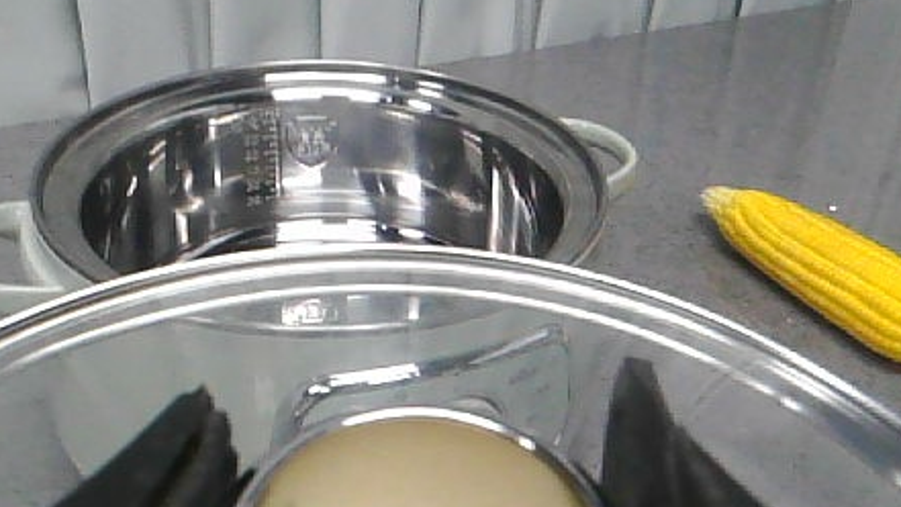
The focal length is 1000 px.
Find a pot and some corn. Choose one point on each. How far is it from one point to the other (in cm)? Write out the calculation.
Pot: at (276, 152), depth ≈ 52.3 cm
Corn: at (857, 283), depth ≈ 55.1 cm
Difference in the image plane ≈ 32.1 cm
Depth difference = 55.1 - 52.3 = 2.8 cm
Straight-line distance = √(difference in the image plane² + depth difference²) = √(32.1² + 2.8²) = 32.2 cm
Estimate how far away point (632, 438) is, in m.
0.111
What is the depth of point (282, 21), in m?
0.816
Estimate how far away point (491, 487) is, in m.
0.101
